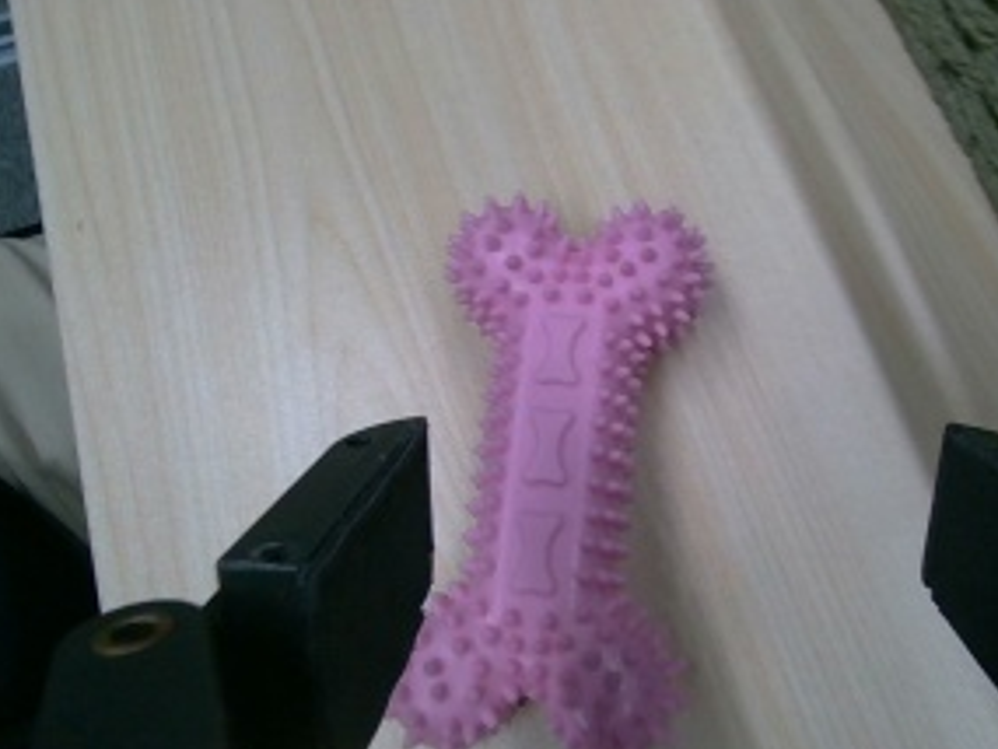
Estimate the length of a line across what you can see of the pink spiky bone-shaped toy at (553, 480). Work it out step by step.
Physical size ≈ 9.6 cm
Edge pixels: (534, 702), (576, 235)
Size in the image = √((576 − 534)² + (702 − 235)²) = 469 px
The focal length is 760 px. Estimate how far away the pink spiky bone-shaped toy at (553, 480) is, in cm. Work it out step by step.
Distance from the camera = focal length × physical size ÷ size in the image = 760 × 9.6 ÷ 469 = 15.6 cm
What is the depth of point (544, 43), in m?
0.213
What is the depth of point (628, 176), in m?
0.199
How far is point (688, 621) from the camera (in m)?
0.166
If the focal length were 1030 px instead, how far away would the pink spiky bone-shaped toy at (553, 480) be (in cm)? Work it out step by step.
Distance from the camera = focal length × physical size ÷ size in the image = 1030 × 9.6 ÷ 469 = 21.1 cm
